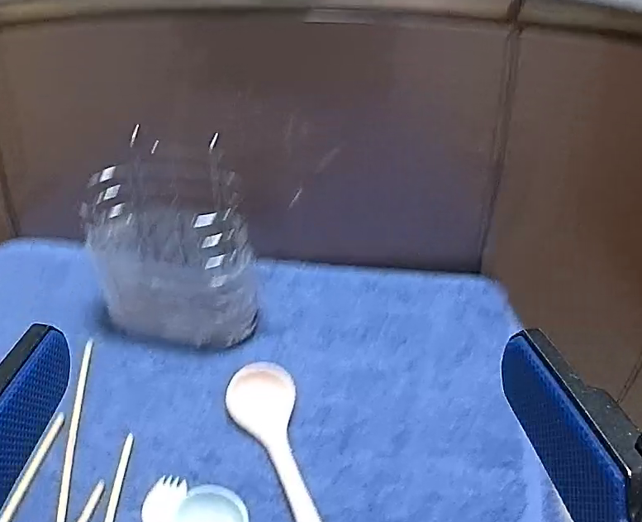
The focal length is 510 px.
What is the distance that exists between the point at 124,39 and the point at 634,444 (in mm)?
489

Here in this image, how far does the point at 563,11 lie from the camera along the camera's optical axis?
1.262ft

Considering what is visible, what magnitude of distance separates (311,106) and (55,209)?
330mm

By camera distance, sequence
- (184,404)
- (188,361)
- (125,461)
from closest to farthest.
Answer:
1. (125,461)
2. (184,404)
3. (188,361)

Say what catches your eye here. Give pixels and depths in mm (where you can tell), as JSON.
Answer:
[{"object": "pink spoon", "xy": [276, 438], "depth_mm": 358}, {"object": "wire holder", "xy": [174, 272]}]

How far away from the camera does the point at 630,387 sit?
0.66 meters

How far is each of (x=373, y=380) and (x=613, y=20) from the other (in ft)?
1.29

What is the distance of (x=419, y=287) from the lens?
518mm

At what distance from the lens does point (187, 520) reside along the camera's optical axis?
0.945ft

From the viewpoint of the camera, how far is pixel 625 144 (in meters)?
0.45

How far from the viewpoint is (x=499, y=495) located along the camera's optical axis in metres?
0.32

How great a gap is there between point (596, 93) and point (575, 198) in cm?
11.6

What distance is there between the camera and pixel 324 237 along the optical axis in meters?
0.54

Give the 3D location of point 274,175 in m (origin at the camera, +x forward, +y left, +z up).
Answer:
(0.499, 0.046, 0.084)

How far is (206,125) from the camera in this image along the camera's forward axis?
18.56 inches

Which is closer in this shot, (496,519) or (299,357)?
(496,519)

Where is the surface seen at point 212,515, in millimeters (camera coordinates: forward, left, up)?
(291, 65, -164)

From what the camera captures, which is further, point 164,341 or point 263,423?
point 164,341
